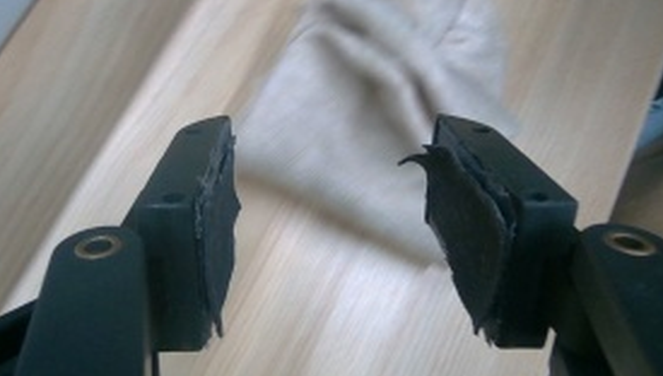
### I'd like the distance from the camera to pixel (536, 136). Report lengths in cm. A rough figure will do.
21 cm

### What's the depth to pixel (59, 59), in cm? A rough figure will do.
17 cm

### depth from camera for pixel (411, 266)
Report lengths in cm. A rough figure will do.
19 cm

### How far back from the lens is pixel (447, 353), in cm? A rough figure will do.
19 cm

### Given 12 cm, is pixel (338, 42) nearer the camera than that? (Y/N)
N

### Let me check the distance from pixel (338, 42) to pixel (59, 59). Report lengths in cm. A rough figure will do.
9 cm

